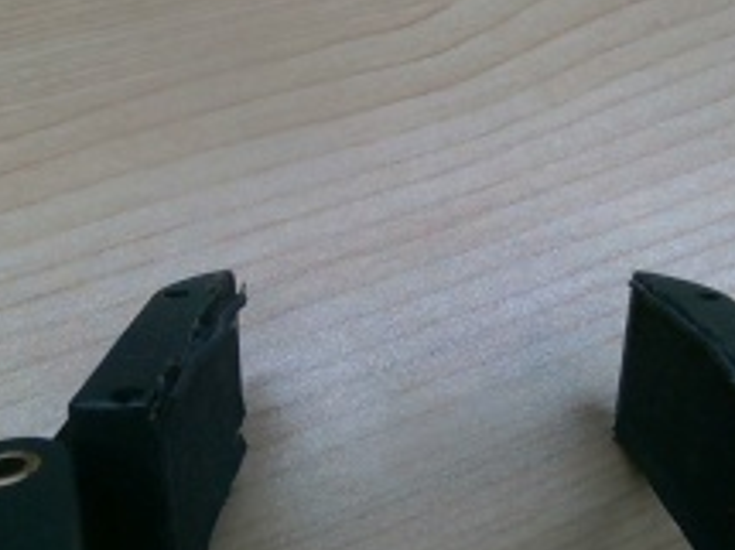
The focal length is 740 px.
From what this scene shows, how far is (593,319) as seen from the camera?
11.8cm

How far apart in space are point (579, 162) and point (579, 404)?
0.154 feet

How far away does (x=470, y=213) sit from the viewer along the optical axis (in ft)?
0.42

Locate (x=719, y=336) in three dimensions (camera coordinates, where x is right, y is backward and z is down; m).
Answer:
(0.035, -0.075, 0.006)

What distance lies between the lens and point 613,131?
0.456 ft

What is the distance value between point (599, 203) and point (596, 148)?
1.2cm

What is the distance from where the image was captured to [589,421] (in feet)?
0.36

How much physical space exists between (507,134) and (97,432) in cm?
9.6

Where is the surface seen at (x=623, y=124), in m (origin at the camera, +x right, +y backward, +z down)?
(0.048, -0.140, -0.028)

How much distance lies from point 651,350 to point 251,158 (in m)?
0.08

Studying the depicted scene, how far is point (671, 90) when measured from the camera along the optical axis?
5.68 inches

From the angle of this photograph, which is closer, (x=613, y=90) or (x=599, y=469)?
(x=599, y=469)

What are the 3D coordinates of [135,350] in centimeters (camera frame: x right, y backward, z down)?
(-2.4, -7.5, 0.8)

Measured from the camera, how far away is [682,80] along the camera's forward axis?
14.6 centimetres

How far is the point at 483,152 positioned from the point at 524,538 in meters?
0.07

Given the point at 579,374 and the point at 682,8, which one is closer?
the point at 579,374

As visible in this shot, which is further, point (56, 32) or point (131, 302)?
point (56, 32)

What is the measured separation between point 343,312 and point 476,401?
0.03 m

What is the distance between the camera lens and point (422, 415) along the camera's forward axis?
0.11 meters

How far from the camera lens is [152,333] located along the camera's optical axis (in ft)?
0.26

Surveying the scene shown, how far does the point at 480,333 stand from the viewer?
117mm
